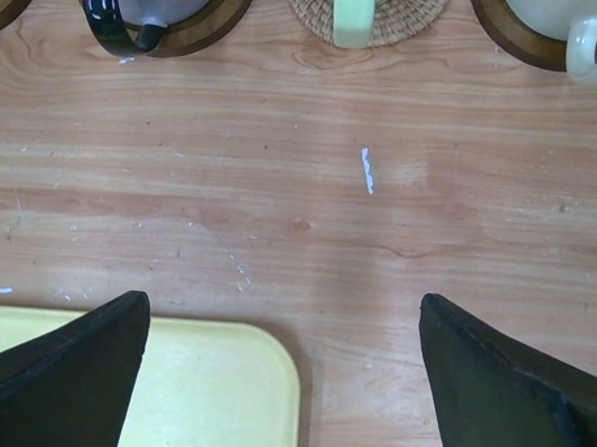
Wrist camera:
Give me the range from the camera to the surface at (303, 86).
292 millimeters
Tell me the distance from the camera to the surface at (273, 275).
282 millimeters
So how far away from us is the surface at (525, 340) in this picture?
267 millimeters
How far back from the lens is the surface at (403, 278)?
276 millimeters
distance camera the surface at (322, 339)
276 millimeters
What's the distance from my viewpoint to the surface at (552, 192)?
275 millimeters
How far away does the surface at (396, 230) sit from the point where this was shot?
279 millimeters
